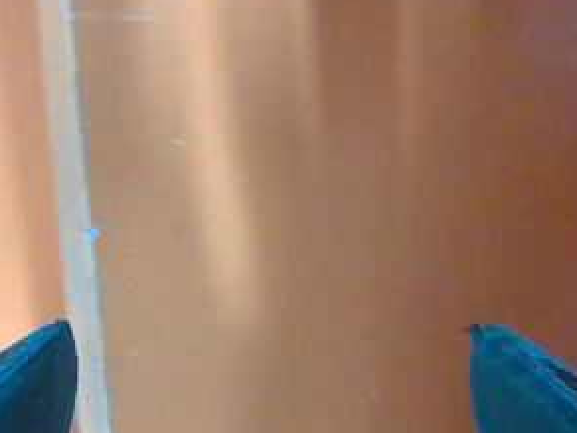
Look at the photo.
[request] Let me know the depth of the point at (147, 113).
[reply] Around 162 mm.
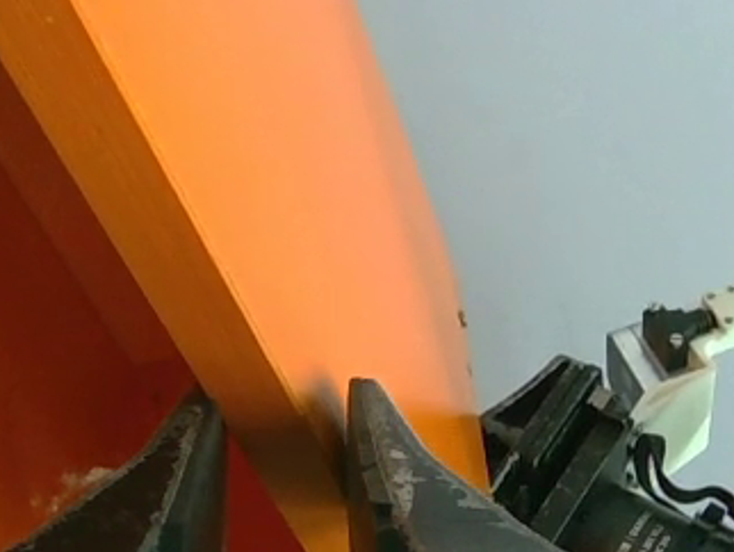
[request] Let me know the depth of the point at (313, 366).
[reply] Around 138 mm.
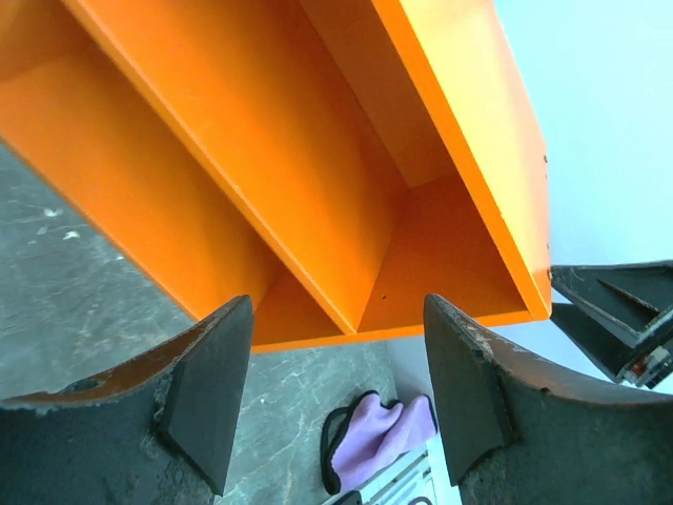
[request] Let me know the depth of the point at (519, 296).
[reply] Around 290 mm.
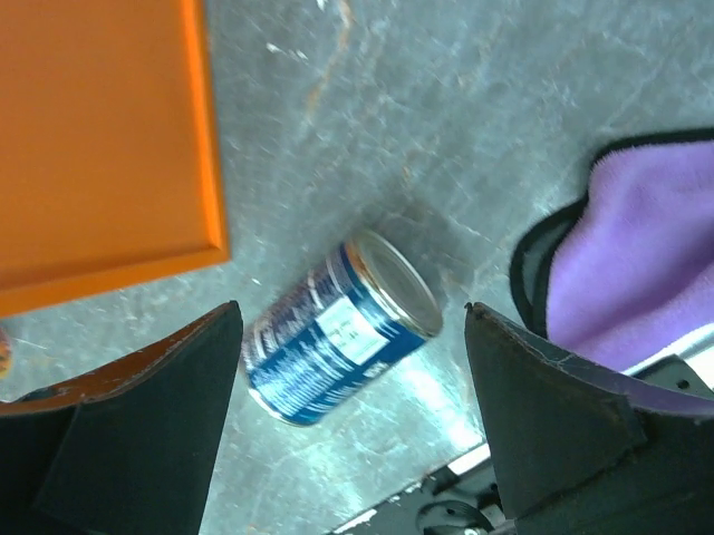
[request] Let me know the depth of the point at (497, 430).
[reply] Around 118 mm.
